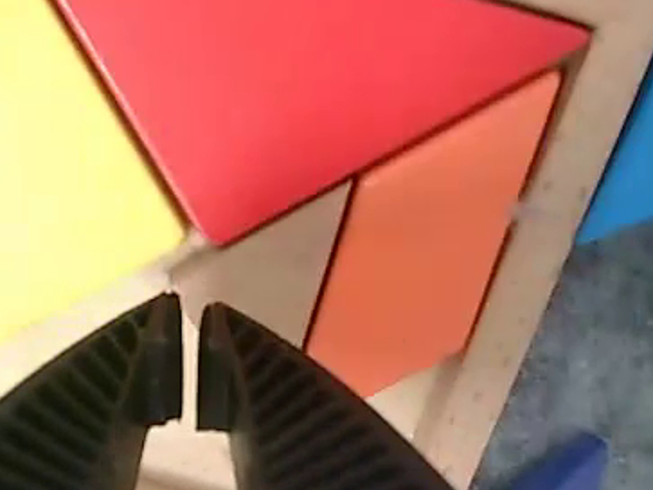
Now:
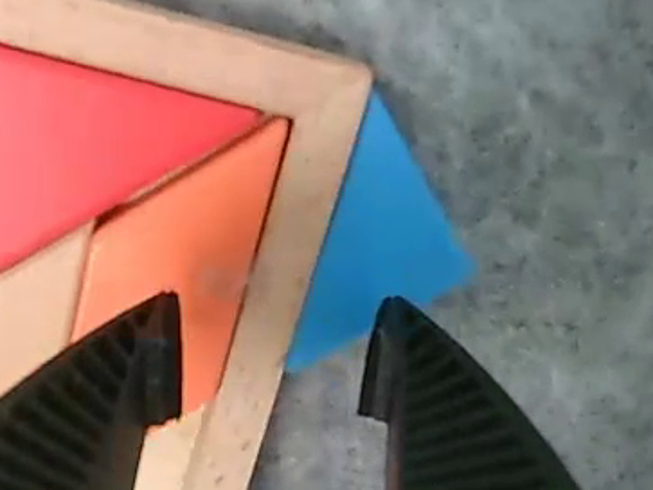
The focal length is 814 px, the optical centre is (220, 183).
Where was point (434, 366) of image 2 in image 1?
on the gripper
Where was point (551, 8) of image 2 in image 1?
out of view
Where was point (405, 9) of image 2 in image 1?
out of view
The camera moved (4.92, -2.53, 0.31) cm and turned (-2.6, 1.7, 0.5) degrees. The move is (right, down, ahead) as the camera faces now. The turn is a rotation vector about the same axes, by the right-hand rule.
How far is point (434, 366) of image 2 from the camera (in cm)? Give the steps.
In image 1: it moves with the camera, so can't triangulate
Depth by eye ≈ 10.7 cm
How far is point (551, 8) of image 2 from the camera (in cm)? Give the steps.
In image 1: out of view, so can't triangulate
Depth by eye ≈ 13.0 cm
